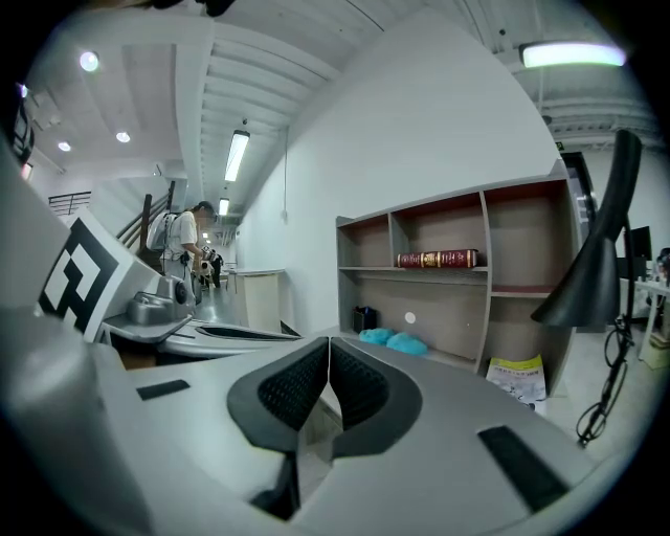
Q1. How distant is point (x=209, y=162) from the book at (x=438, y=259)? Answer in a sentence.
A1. A straight line from the book at (x=438, y=259) to point (x=209, y=162) would be 358.6 centimeters long.

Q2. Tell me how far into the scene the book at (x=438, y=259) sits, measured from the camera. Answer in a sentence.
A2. Seen from the camera, the book at (x=438, y=259) lies at a depth of 37.3 centimeters.

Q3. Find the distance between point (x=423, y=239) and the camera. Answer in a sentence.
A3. Looking through the camera, point (x=423, y=239) is about 57.6 centimeters away.

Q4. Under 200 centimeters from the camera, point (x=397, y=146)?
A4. yep

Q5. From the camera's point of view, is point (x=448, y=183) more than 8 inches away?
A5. yep

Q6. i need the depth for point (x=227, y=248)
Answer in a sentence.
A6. The camera is separated from point (x=227, y=248) by 366.0 centimeters.

